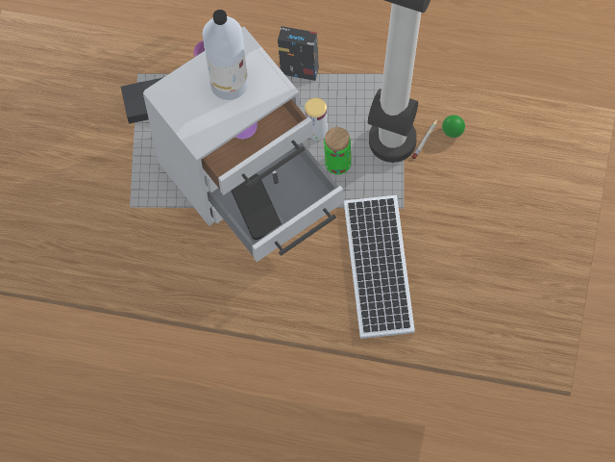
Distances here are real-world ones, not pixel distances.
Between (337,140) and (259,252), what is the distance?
1.127 feet

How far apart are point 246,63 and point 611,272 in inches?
59.17

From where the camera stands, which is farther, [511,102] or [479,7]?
[479,7]

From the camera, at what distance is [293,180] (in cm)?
506.2

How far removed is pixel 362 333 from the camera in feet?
16.37

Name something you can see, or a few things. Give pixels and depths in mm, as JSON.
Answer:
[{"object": "box", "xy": [298, 53], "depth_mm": 5174}, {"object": "keyboard", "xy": [379, 267], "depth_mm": 5058}]

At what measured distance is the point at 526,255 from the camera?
16.646 ft

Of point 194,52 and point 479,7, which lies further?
point 479,7

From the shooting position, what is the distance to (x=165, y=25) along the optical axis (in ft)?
20.60

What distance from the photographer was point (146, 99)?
4.88 m

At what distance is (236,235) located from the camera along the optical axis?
500.4 centimetres

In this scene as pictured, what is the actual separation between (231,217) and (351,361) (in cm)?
99.3

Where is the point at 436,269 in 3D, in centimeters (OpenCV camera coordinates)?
(31.0, 9.3, 506.6)

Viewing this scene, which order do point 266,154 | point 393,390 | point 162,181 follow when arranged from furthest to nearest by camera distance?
point 393,390
point 162,181
point 266,154

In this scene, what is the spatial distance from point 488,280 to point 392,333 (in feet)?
0.89

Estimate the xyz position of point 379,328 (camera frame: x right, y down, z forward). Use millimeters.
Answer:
(169, 231, 4993)

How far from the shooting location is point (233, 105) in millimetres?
4854

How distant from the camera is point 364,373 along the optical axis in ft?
19.05
